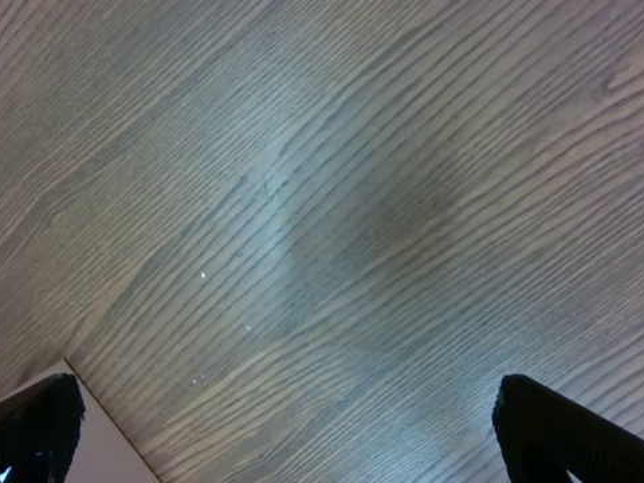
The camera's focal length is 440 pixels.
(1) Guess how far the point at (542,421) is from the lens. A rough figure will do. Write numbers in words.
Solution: eight centimetres
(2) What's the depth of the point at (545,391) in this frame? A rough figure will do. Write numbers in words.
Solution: eight centimetres
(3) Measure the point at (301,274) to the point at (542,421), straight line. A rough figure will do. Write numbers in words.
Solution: twenty-eight centimetres
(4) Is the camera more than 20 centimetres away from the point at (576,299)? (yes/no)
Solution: yes
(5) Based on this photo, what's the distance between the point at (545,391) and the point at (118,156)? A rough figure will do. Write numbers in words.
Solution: thirty-five centimetres
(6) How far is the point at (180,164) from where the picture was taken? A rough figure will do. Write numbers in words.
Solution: thirty-five centimetres
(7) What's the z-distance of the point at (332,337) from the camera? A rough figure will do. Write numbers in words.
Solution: thirty-six centimetres
